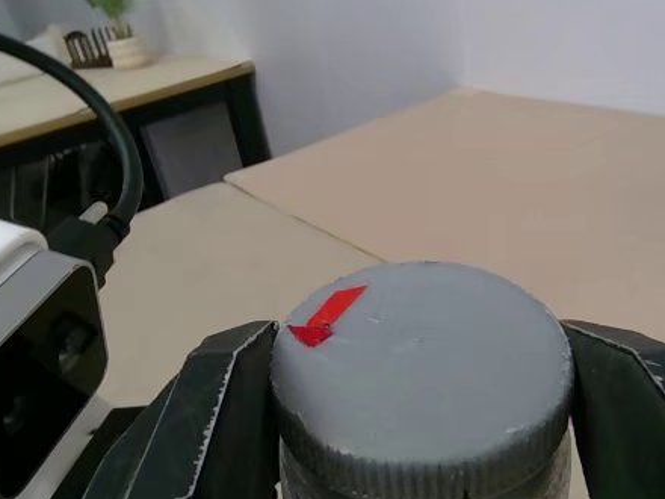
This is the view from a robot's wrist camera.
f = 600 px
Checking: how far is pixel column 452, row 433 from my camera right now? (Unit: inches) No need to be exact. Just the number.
3

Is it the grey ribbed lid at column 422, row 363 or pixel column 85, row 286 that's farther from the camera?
pixel column 85, row 286

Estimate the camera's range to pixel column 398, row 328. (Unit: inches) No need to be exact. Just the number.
4

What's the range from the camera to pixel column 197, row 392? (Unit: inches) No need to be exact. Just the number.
3

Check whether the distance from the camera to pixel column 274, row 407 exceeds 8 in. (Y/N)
N

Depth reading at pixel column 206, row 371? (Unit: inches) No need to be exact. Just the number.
3

